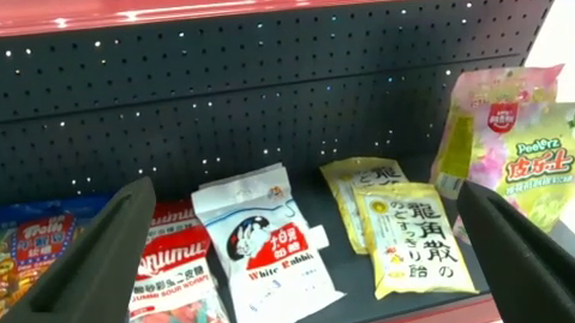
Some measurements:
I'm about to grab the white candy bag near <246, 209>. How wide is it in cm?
Something like 12.7 cm.
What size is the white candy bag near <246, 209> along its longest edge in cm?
Maybe 21.3 cm.
